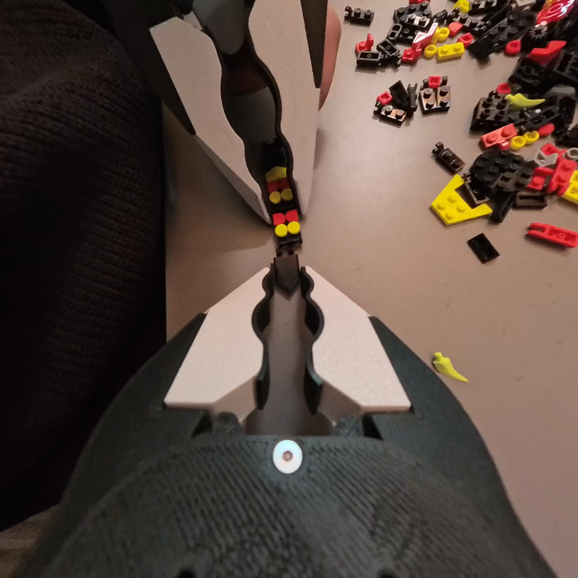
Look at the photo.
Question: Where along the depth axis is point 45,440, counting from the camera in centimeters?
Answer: 14.7 centimeters

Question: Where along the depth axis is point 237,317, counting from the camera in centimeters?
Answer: 9.3 centimeters

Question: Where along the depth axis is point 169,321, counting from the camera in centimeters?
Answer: 16.5 centimeters

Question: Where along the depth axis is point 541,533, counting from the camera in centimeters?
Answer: 11.5 centimeters

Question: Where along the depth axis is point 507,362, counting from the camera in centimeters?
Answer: 13.1 centimeters

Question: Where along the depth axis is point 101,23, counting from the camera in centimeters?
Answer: 17.5 centimeters

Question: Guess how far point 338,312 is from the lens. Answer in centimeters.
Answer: 9.6 centimeters

